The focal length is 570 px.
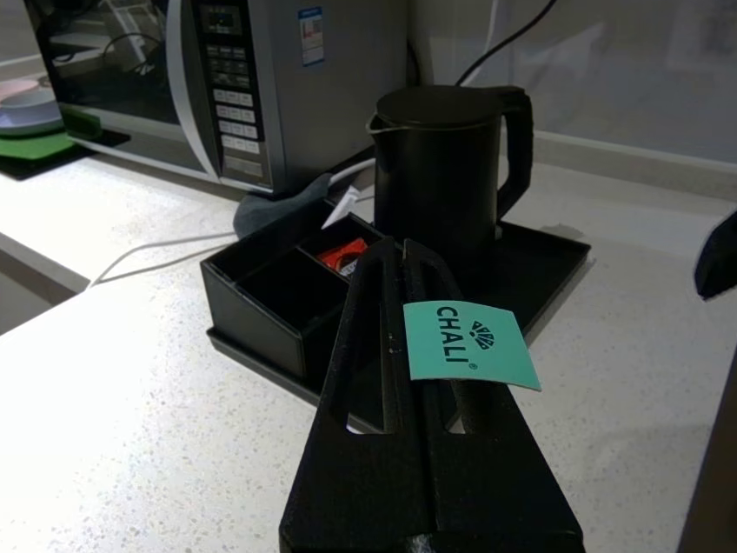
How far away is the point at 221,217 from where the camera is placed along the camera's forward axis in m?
0.734

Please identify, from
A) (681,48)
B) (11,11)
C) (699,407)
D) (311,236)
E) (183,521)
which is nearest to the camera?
(183,521)

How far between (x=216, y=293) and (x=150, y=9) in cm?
40.7

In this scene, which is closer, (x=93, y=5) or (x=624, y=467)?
(x=624, y=467)

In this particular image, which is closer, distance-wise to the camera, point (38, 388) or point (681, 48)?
point (38, 388)

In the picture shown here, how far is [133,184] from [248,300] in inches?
18.90

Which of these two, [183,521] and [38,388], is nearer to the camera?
[183,521]

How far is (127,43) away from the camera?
72.8cm

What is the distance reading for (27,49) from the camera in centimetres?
137.8

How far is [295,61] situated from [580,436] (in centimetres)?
51.1

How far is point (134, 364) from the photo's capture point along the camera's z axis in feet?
1.658

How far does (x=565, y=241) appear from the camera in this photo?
629 millimetres

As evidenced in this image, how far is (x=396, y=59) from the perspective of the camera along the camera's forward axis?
2.765ft

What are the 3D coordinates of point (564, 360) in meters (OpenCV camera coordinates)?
(0.173, 0.074, 0.502)

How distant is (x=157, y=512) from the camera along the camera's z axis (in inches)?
15.01

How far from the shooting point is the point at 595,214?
28.15 inches

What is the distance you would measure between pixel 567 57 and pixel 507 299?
0.414 m

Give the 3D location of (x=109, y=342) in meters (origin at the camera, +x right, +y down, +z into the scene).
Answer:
(-0.249, 0.063, 0.531)

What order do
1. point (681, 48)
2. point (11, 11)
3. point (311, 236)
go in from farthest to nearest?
point (11, 11) → point (681, 48) → point (311, 236)

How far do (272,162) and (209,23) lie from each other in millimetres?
168

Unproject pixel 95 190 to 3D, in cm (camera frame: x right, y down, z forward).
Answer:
(-40.6, -12.7, 82.3)

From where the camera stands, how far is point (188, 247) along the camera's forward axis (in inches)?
26.66

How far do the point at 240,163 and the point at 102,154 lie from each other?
368mm
